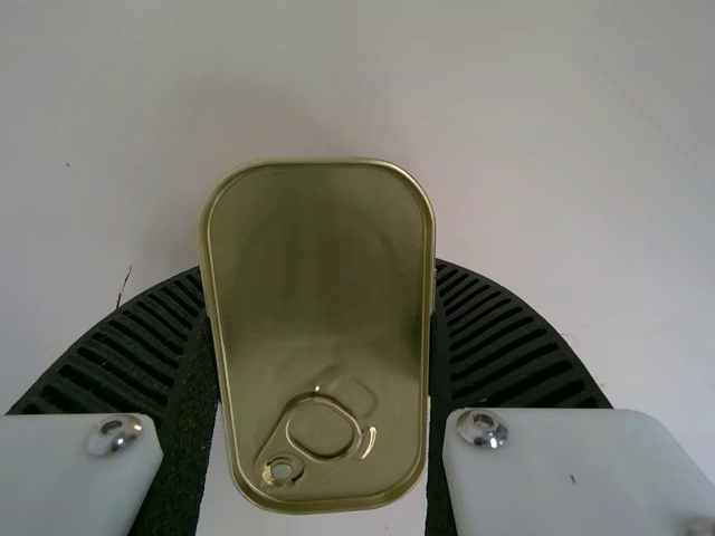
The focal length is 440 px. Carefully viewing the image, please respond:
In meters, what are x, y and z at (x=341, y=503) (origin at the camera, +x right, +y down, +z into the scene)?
(-0.004, 0.064, 0.115)

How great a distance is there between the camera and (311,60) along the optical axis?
0.15 metres

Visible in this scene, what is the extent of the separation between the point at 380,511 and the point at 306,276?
139 millimetres

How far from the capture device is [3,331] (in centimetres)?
17.2

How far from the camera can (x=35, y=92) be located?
0.494 ft

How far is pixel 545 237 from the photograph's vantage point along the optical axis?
162 millimetres

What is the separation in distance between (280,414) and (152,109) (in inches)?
4.47

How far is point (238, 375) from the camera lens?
4.29 inches

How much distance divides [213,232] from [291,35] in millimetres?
83

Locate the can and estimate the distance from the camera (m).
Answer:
(320, 279), 0.106 m

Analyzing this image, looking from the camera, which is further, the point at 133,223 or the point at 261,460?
the point at 133,223

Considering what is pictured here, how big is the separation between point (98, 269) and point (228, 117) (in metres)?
0.08

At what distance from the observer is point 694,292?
0.17 m

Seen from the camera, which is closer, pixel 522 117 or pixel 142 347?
pixel 142 347

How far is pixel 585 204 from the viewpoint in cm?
15.9

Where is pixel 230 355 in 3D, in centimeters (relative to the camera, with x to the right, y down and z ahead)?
(-3.1, 2.3, 10.8)

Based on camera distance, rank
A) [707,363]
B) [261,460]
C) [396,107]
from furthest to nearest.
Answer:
[707,363] > [396,107] > [261,460]

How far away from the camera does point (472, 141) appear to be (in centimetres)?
15.4
